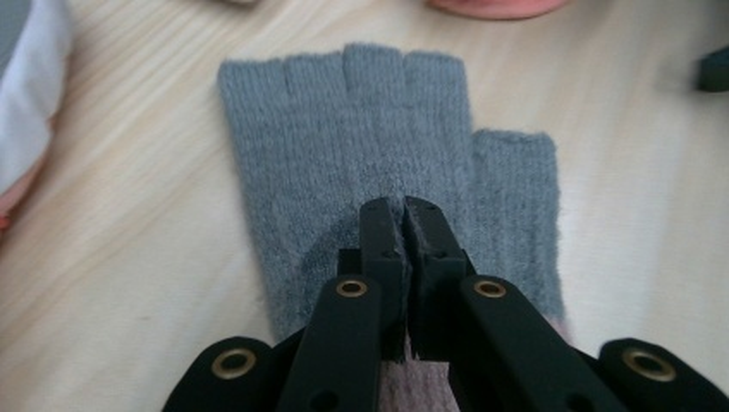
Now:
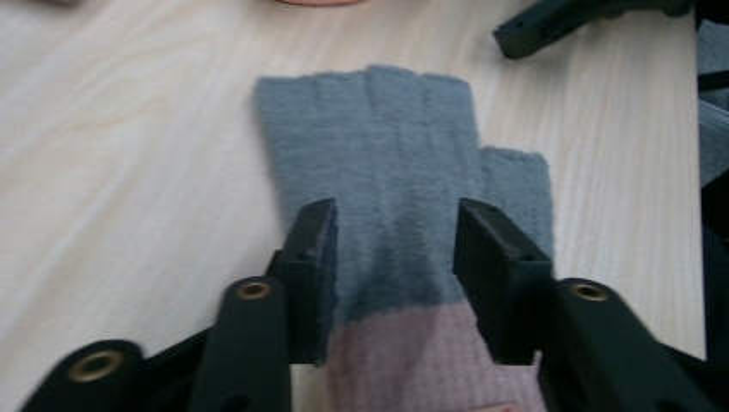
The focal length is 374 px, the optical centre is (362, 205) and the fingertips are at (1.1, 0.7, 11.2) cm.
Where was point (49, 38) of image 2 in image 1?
[227, 39]
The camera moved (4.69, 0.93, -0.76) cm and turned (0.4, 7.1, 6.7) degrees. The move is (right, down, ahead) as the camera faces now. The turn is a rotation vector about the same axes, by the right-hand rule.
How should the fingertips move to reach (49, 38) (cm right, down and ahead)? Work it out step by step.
Same point in image 1: (227, 39)
Lens distortion: small
Without the rotation = (227, 39) rotated by (-0.4, -7.1, -6.7) degrees = (153, 53)
Parallax in x = 153 - 49 = 104 px
Pixels from centre = 153 - 362 = -209 px
Depth = (focal length * move right - pixels from centre * move ahead) / parallax = (374 * 4.69 - (-209) * (-0.76)) / 104 = (1754.06 - 158.84) / 104 = 1595.22 / 104 = 15.3 cm
Right of the camera ≈ -13.0 cm
Down from the camera ≈ -6.9 cm
Offset = (right, down, depth) - fingertips = (-13.0, -6.9, 15.3) - (1.1, 0.7, 11.2) = (-14.1, -7.6, 4.1) cm
Is that point where the fingertips would close? no
